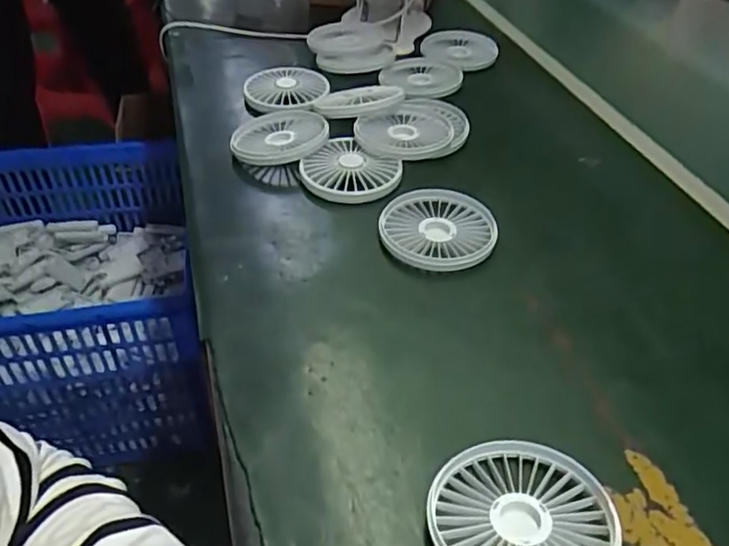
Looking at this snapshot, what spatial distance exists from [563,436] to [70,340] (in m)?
0.758

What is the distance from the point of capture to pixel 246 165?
537 mm

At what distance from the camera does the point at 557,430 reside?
35.5cm

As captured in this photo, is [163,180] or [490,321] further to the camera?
[163,180]

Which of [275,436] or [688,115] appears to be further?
[688,115]

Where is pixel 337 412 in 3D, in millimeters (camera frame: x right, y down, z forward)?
(-16, 82, 360)

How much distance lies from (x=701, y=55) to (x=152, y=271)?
117.9 centimetres

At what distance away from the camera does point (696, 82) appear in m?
1.304

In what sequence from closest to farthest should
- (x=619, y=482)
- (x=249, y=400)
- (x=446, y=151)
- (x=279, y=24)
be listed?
(x=619, y=482), (x=249, y=400), (x=446, y=151), (x=279, y=24)

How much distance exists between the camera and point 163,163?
1.115 meters

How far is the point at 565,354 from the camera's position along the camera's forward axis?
0.397m

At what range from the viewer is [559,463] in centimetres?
32.5

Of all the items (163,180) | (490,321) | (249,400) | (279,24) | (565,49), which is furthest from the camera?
(565,49)

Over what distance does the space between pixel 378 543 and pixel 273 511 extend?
0.182 ft

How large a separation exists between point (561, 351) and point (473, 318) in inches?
2.47

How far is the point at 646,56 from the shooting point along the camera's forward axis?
1291mm

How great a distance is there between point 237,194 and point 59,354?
55.5 cm

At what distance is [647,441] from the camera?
1.160 ft

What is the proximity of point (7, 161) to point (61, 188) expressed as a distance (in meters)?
0.094

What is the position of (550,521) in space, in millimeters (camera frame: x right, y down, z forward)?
(90, 120, 295)

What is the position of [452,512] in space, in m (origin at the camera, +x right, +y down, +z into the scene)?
(0.044, 0.120, 0.306)

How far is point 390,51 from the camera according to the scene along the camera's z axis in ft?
2.316
